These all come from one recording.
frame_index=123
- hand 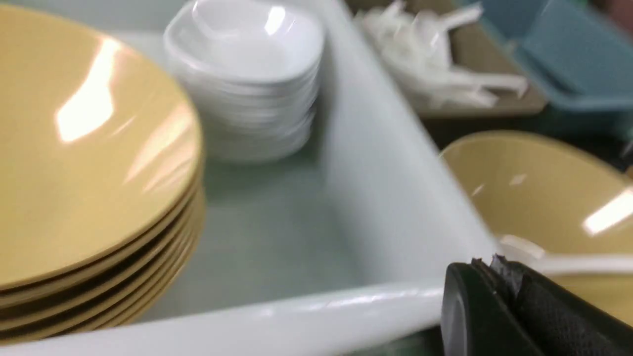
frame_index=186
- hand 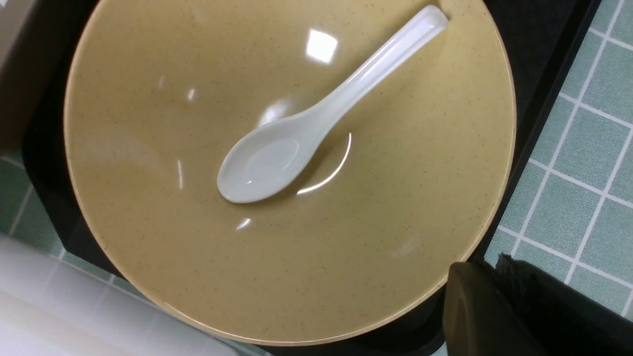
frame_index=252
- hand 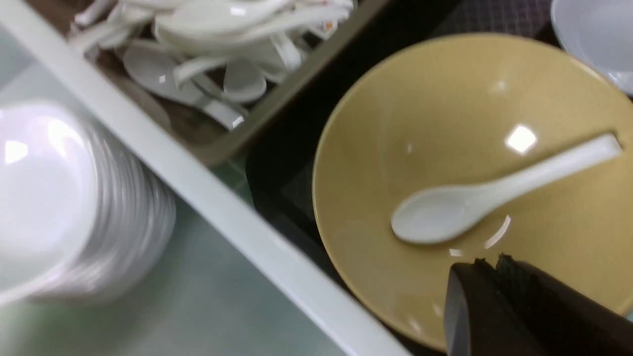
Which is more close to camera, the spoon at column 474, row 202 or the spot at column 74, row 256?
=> spot at column 74, row 256
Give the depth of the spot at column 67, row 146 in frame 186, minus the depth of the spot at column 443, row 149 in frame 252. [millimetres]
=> -142
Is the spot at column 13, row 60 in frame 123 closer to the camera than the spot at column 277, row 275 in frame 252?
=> no
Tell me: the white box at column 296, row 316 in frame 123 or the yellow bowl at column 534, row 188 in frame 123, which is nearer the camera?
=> white box
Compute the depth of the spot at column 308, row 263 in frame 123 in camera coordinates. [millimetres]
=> 397
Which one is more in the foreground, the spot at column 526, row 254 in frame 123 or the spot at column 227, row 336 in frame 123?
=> spot at column 227, row 336 in frame 123
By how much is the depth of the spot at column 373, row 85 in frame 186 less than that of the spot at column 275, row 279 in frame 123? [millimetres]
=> 132
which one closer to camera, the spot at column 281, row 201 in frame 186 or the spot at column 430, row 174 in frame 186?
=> spot at column 430, row 174 in frame 186
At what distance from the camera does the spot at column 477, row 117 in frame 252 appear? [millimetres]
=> 356
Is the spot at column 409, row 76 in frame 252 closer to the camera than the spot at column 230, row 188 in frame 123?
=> yes
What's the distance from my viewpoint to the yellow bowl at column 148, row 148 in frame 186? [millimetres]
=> 261
